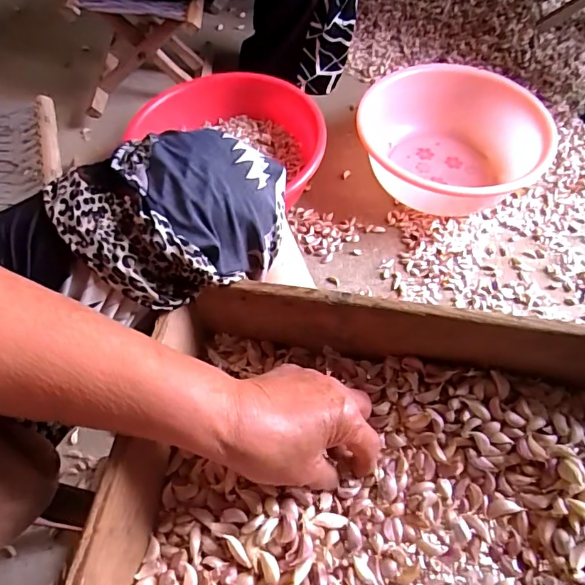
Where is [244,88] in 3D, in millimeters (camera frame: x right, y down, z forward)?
(-100, -425, 1007)

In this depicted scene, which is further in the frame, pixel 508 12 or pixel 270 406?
pixel 508 12

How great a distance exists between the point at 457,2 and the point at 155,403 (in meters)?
1.387

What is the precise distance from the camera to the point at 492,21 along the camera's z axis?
121.7 cm

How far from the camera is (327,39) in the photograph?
105.1cm

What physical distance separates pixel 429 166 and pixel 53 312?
895 mm

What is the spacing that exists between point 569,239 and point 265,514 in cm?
81.3

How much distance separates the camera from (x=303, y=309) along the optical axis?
1.249 feet

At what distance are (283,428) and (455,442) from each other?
0.544 feet

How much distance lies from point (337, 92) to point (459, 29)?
14.28 inches

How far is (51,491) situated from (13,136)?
2.437 feet

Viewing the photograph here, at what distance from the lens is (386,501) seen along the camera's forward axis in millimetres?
386

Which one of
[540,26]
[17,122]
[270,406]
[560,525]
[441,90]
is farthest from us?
[540,26]

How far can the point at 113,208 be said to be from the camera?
1.115 ft

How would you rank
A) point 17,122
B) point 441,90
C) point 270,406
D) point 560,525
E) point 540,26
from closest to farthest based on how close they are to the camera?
point 270,406 → point 560,525 → point 17,122 → point 441,90 → point 540,26

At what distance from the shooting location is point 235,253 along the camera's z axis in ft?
1.239

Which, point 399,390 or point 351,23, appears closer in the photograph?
point 399,390

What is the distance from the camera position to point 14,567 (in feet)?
2.126

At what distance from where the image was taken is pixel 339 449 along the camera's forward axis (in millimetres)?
398

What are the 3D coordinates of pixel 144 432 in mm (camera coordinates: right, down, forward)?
(-92, 87, 299)

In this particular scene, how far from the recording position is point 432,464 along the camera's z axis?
15.48 inches

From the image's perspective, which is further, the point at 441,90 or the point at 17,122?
the point at 441,90

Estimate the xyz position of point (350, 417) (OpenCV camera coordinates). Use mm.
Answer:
(41, 88, 339)
